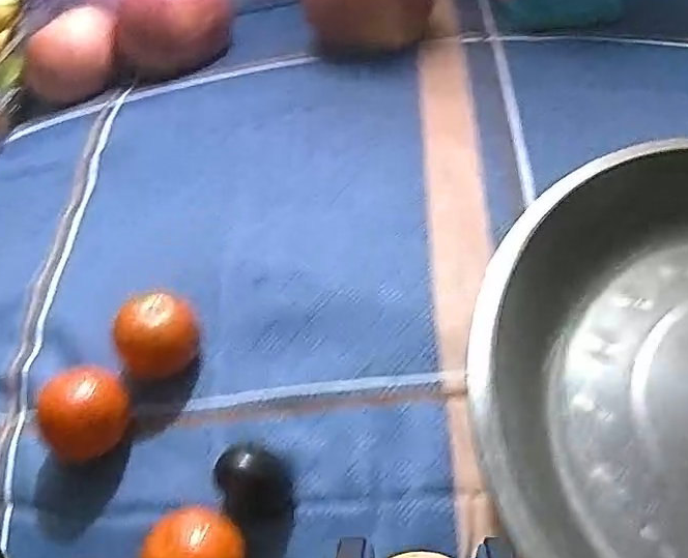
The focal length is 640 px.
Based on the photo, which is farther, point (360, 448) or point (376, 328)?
point (376, 328)

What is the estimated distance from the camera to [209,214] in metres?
0.314

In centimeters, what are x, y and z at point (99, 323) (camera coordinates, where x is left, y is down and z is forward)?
(11.7, 1.8, 28.8)

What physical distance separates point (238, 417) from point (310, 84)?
0.209 metres

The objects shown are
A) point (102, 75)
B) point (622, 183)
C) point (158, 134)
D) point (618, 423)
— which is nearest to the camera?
point (618, 423)

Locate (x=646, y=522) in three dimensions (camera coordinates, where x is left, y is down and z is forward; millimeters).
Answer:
(-103, 81, 187)

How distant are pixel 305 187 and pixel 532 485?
0.602 ft

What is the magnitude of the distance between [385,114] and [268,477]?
0.674ft

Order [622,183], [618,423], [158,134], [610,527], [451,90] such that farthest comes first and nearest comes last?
[158,134], [451,90], [622,183], [618,423], [610,527]

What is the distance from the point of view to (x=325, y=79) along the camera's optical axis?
36.4 cm

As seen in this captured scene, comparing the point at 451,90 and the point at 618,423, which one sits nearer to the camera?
the point at 618,423

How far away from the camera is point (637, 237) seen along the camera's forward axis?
25.1 centimetres

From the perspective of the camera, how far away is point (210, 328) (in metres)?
0.272

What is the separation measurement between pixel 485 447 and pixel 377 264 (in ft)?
0.358

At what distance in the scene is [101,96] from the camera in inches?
16.30

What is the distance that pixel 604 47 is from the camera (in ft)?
1.136

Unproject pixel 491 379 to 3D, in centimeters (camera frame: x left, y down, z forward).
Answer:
(-4.7, 3.2, 19.7)

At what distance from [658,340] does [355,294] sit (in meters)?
0.125

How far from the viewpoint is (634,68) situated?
331 mm

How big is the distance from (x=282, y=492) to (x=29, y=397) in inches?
5.66

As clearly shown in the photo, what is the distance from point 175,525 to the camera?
0.194 metres

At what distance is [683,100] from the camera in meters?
0.309
